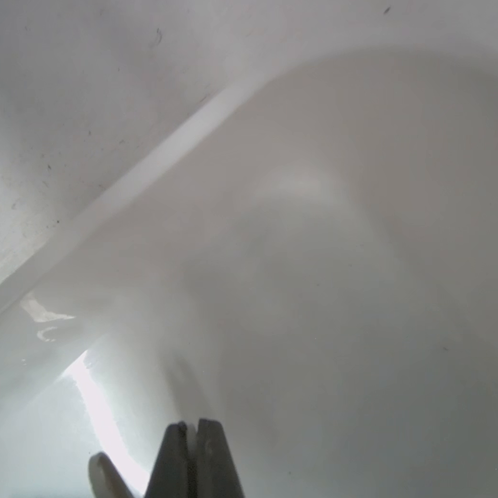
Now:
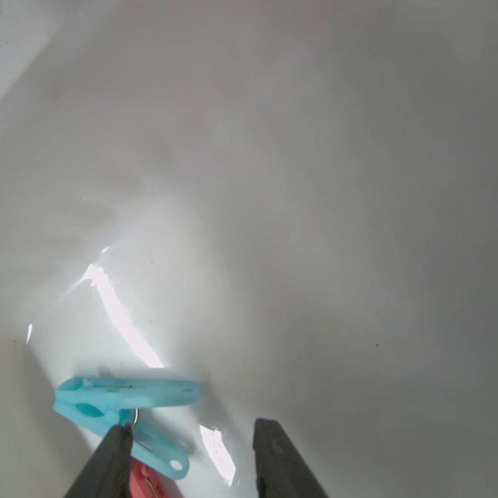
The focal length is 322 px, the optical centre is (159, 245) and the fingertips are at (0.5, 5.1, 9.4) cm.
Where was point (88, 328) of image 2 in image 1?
[28, 459]
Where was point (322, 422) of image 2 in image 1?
out of view
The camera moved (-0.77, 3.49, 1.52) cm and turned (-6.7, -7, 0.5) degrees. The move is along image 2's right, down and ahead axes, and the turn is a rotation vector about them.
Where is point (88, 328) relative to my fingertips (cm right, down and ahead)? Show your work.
Same point in image 1: (28, 459)
Lens distortion: small, but non-square pixels can throw off triangulation
Depth ≈ 13.2 cm
Right of the camera ≈ -2.9 cm
Down from the camera ≈ 3.2 cm
From the fingertips = (right, down, depth) - fingertips = (-2.9, 3.2, 13.2) - (0.5, 5.1, 9.4) = (-3.4, -1.9, 3.8) cm
If I closed now, would that point be between the fingertips? no
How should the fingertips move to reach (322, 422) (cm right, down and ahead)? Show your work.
Same point in image 1: out of view, so can't triangulate
Depth ≈ 11.6 cm
Right of the camera ≈ 5.8 cm
Down from the camera ≈ 5.9 cm
From the fingertips = (right, down, depth) - fingertips = (5.8, 5.9, 11.6) - (0.5, 5.1, 9.4) = (5.3, 0.8, 2.2) cm
If I closed now, would that point be between the fingertips? no
